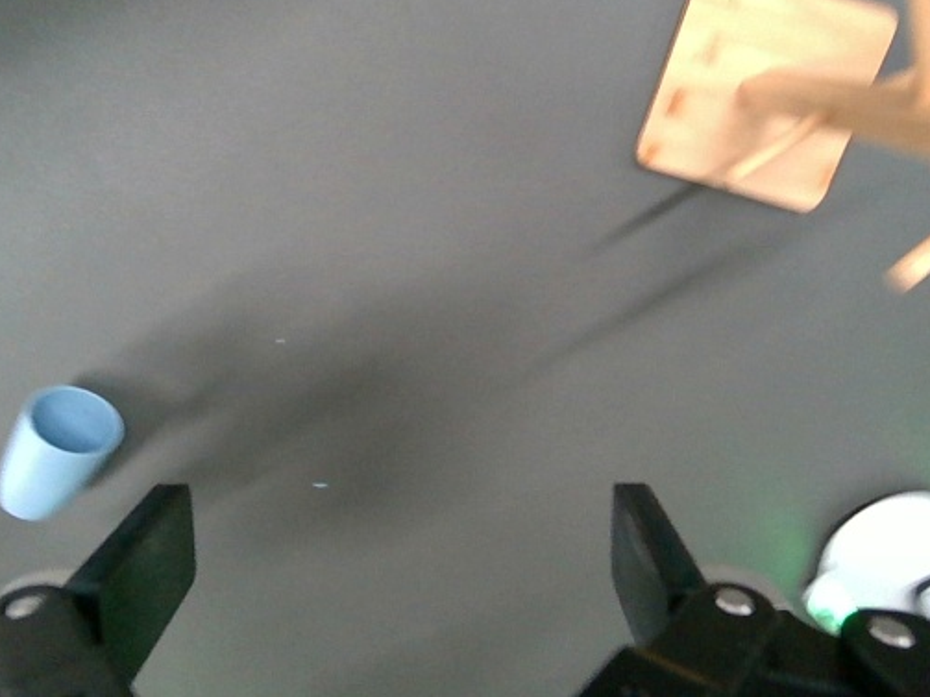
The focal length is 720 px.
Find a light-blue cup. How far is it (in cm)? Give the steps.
Position in the image: (67, 433)
Opposite edges: (4, 509), (97, 394)
Size in pixels = √((97 - 4)² + (509 - 394)²) = 148 px
Real size ≈ 11.8 cm
Depth = focal length · real size / size in pixels = 720 · 11.8 / 148 = 57.4 cm
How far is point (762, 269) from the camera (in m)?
0.610
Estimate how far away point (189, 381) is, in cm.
64.7
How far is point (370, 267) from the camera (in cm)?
61.4
